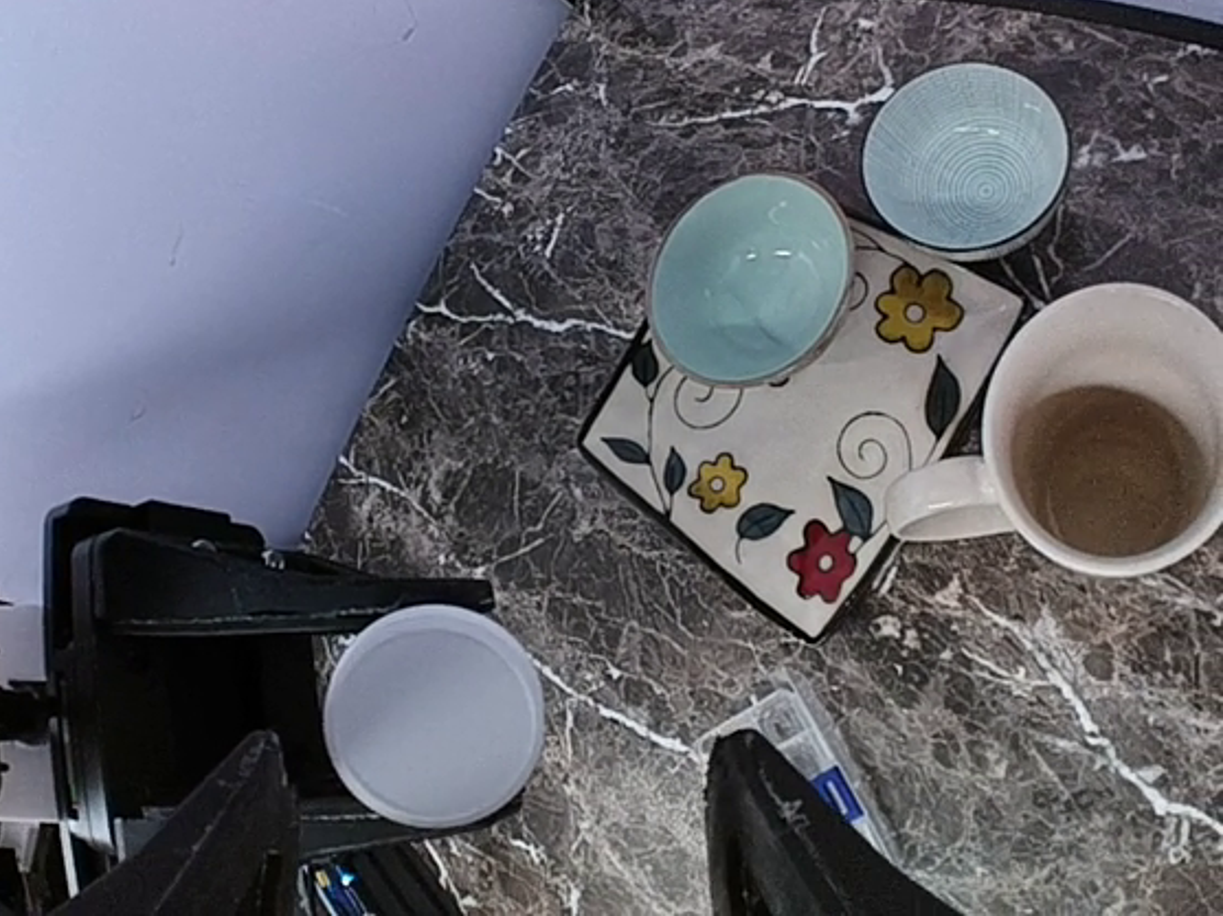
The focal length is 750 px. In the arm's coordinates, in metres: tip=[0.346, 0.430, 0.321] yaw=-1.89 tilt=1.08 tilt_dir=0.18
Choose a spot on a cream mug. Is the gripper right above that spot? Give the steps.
Cream mug: at (1107, 378)
Going straight down, the gripper lands at: (502, 773)
Error right in the picture: about 0.109 m
Error up in the picture: about 0.110 m
Picture right, in the arm's axes = (cos(yaw), sin(yaw)) = (cos(-1.89), sin(-1.89)) = (-0.314, -0.949)
Picture up, in the arm's axes = (-sin(yaw), cos(yaw)) = (0.949, -0.314)
Move = error right * picture right + error up * picture up = 0.109 * (-0.314, -0.949) + 0.110 * (0.949, -0.314) = (0.070, -0.138) m
New position = tip + move = (0.346, 0.430) + (0.070, -0.138) = (0.416, 0.292) m
Length of the move = sqrt(0.070^2 + (-0.138)^2) = 0.155 m
Lined up (within 0.02 m)? 0.155 >= 0.02, so no
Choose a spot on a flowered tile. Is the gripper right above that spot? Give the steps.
Flowered tile: at (771, 477)
Going straight down, the gripper lands at: (502, 773)
Error right in the picture: about -0.073 m (measured parallel to the ground, though from here the point appears right of the landing spot)
Error up in the picture: about 0.131 m
Picture right, in the arm's axes = (cos(yaw), sin(yaw)) = (cos(-1.89), sin(-1.89)) = (-0.314, -0.949)
Picture up, in the arm's axes = (-sin(yaw), cos(yaw)) = (0.949, -0.314)
Move = error right * picture right + error up * picture up = -0.073 * (-0.314, -0.949) + 0.131 * (0.949, -0.314) = (0.147, 0.028) m
New position = tip + move = (0.346, 0.430) + (0.147, 0.028) = (0.493, 0.458) m
Length of the move = sqrt(0.147^2 + 0.028^2) = 0.150 m
Lined up (within 0.02 m)? 0.150 >= 0.02, so no
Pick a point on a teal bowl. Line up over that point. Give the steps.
Teal bowl: at (967, 157)
Going straight down, the gripper lands at: (502, 773)
Error right in the picture: about 0.085 m
Error up in the picture: about 0.261 m
Picture right, in the arm's axes = (cos(yaw), sin(yaw)) = (cos(-1.89), sin(-1.89)) = (-0.314, -0.949)
Picture up, in the arm's axes = (-sin(yaw), cos(yaw)) = (0.949, -0.314)
Move = error right * picture right + error up * picture up = 0.085 * (-0.314, -0.949) + 0.261 * (0.949, -0.314) = (0.221, -0.163) m
New position = tip + move = (0.346, 0.430) + (0.221, -0.163) = (0.567, 0.267) m
Length of the move = sqrt(0.221^2 + (-0.163)^2) = 0.275 m
Lined up already (within 0.02 m)? 0.275 >= 0.02, so no
